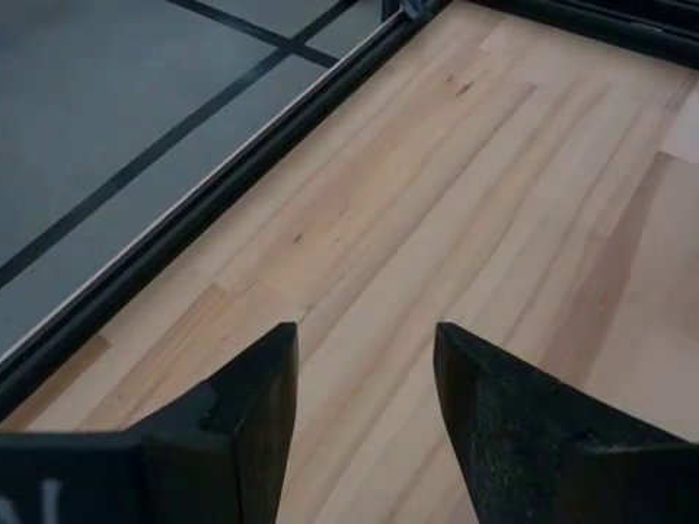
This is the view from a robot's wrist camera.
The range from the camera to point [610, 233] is 34.4 cm.
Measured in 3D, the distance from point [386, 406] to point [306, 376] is 5.3 cm.
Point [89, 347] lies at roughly 31.2 cm from the camera.
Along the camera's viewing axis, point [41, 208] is 153.9 cm out.
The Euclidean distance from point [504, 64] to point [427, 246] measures 22.6 cm.
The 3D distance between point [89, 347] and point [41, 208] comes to 151.8 cm.
